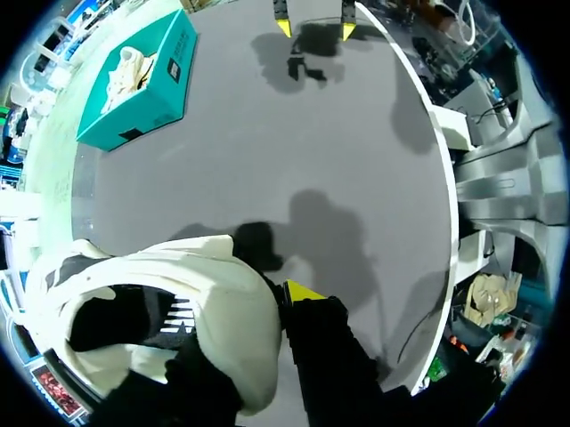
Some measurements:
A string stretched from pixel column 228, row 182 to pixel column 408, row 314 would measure 50.3 cm.
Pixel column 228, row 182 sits 34.6 cm from the camera.
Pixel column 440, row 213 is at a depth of 32.3 cm.
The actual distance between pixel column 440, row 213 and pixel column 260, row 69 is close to 54.0 cm.
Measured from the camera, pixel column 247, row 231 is 34.3 cm away.
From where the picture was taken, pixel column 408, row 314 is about 32.2 cm away.
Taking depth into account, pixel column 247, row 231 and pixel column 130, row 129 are 38.2 cm apart.
